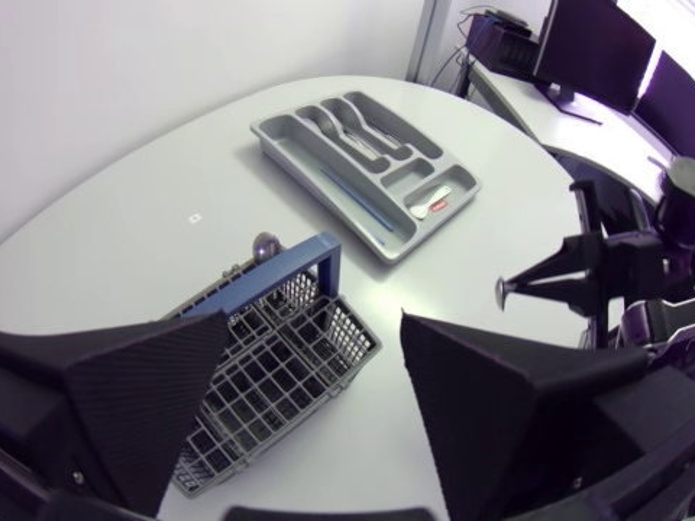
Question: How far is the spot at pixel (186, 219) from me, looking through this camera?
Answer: 0.473 m

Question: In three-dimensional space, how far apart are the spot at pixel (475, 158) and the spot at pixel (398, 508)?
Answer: 0.681 m

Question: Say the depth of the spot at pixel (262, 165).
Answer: 0.564 m

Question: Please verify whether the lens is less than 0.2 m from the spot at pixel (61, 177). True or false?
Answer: false

